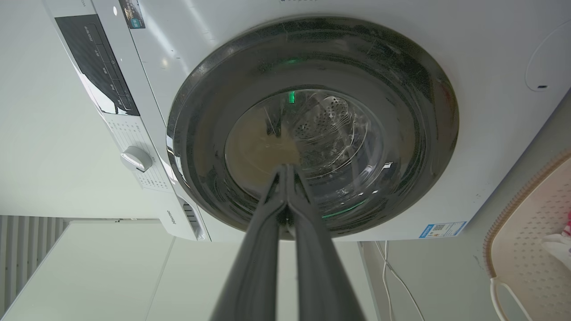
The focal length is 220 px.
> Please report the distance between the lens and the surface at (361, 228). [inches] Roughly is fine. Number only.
20
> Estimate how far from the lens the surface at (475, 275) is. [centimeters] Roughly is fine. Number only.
59
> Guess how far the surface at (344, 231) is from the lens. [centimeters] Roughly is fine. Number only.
52
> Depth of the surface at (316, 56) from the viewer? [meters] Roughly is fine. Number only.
0.27
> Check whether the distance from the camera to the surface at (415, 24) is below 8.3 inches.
no
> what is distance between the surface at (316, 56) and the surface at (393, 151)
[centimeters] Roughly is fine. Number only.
22
